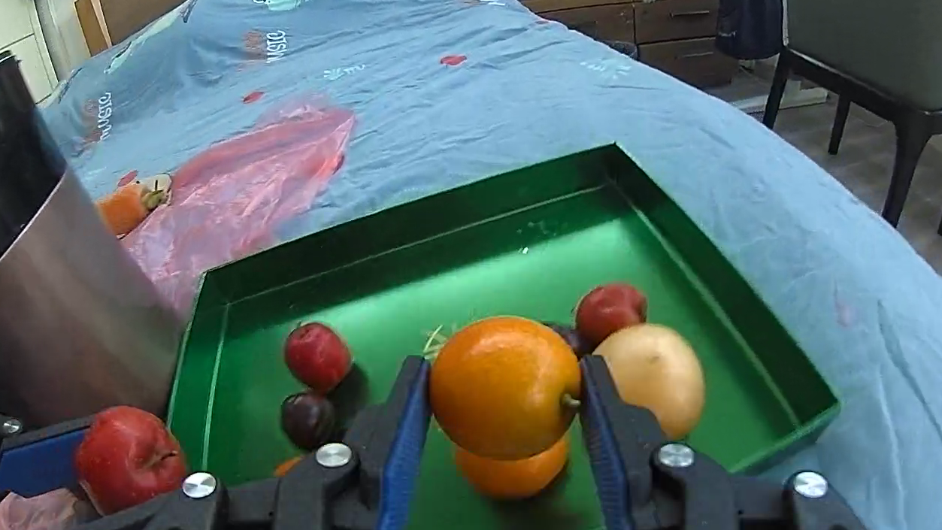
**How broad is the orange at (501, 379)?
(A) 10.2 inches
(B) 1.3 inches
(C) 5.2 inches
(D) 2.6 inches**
(B)

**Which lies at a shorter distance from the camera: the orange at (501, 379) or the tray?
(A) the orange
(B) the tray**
(A)

